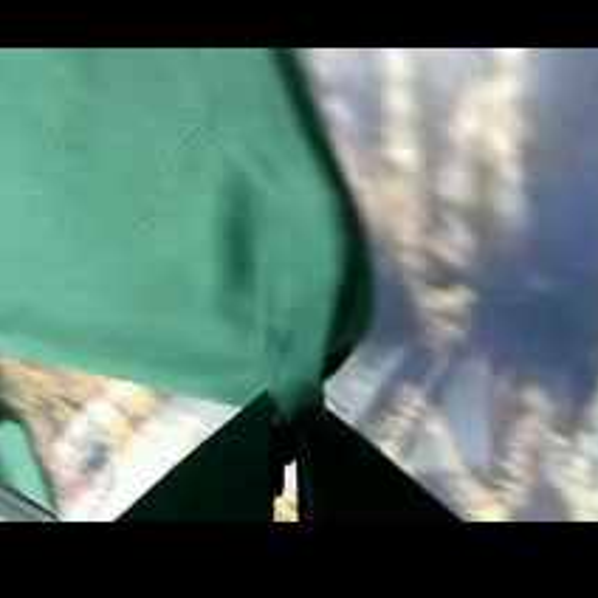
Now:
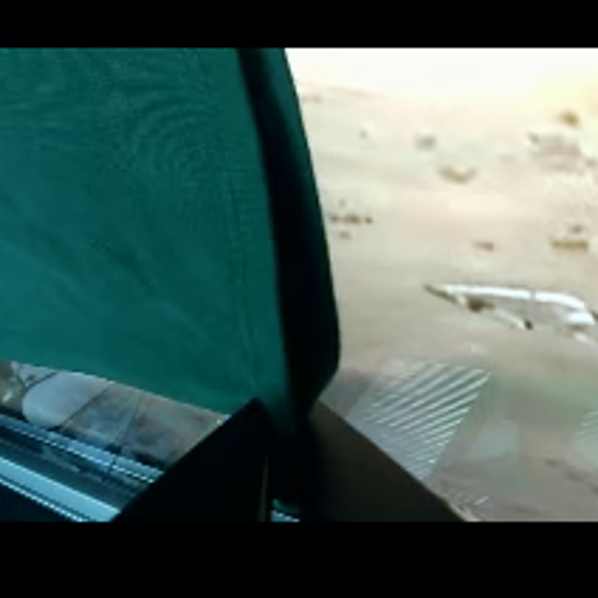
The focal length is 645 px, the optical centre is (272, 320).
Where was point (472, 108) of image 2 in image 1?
out of view
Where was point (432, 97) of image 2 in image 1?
out of view
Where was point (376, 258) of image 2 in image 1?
out of view
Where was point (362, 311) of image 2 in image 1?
out of view
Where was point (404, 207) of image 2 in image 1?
out of view
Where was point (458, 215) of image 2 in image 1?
out of view
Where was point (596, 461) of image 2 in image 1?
out of view
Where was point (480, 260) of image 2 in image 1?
out of view
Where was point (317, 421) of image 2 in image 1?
on the gripper
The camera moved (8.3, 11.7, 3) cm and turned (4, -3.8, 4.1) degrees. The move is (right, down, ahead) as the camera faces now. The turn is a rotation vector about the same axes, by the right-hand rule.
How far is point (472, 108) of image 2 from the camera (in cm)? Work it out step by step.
Same point in image 1: out of view, so can't triangulate
Estimated depth ≈ 13.2 cm
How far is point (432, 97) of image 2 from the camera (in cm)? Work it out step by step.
Same point in image 1: out of view, so can't triangulate
Estimated depth ≈ 13.5 cm
